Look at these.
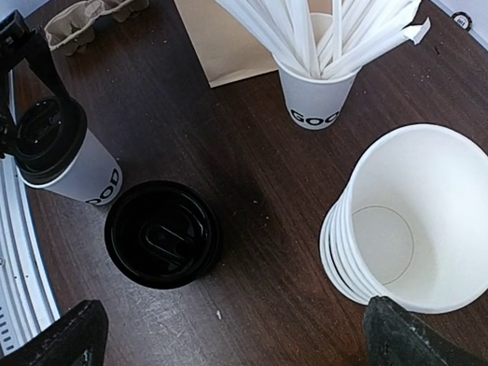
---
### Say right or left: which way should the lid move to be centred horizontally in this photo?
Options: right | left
right

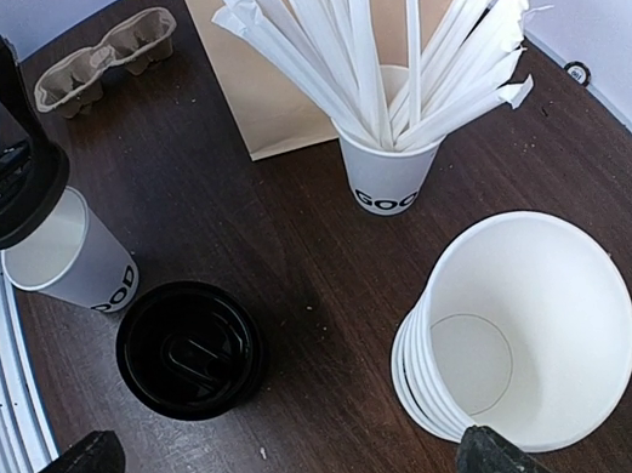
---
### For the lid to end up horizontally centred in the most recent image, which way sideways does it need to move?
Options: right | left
right

